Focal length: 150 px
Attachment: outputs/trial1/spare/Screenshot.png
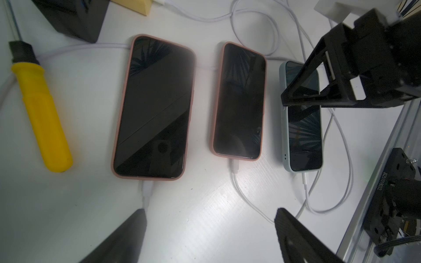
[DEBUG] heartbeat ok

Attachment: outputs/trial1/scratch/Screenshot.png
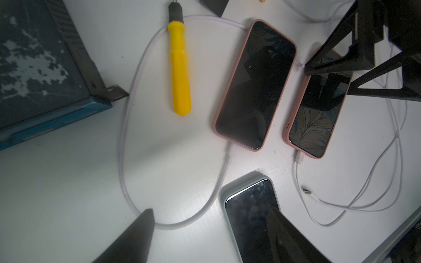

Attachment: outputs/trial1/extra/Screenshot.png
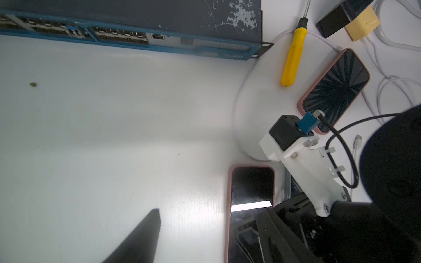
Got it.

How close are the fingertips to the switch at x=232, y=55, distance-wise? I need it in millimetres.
It measures 204 millimetres.
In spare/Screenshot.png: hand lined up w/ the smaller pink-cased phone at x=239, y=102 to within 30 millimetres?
nope
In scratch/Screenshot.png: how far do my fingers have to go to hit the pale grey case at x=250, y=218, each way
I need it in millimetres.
I'd say 52 millimetres right, 92 millimetres down and 58 millimetres forward.
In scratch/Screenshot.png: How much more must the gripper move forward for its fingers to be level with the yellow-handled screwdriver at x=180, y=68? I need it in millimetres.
108 millimetres.
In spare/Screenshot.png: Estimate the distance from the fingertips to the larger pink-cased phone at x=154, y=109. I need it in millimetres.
My estimate: 115 millimetres.
